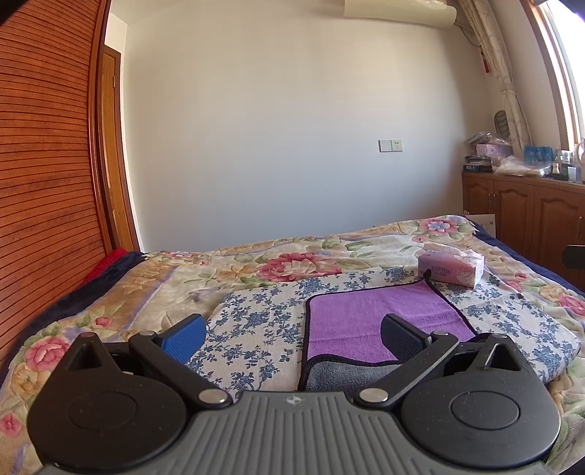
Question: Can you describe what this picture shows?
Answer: Two black gripper fingers with blue pads reach over a purple cloth with dark edges, spread on flowered fabric near a pink tissue box, with a pale wall and wooden furniture behind.

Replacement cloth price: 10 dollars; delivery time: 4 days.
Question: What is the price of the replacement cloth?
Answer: 10 dollars

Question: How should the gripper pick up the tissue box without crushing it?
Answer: Grip its sides gently

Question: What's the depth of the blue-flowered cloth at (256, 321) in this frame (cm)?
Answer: 50.8 centimetres

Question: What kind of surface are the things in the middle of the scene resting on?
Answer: Floral-patterned fabric

